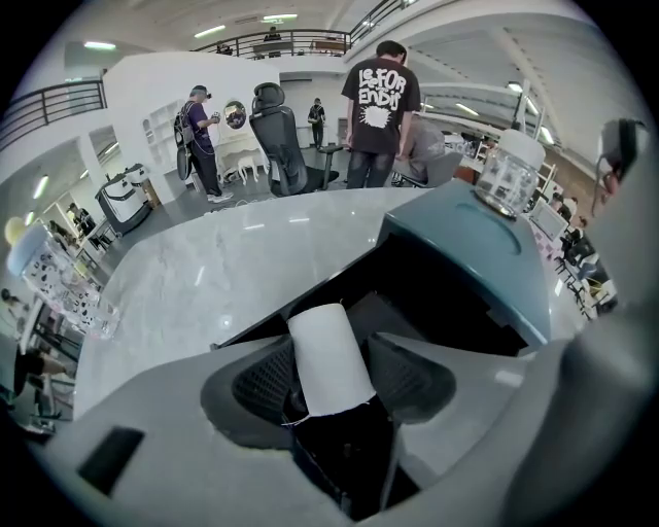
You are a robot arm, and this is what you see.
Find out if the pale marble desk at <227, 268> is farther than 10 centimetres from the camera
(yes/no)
yes
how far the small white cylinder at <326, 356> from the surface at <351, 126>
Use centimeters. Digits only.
150.9
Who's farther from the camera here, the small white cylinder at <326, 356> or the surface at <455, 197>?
surface at <455, 197>
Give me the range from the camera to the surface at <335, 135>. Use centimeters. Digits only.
447.3
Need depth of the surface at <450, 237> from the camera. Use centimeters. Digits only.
9.7
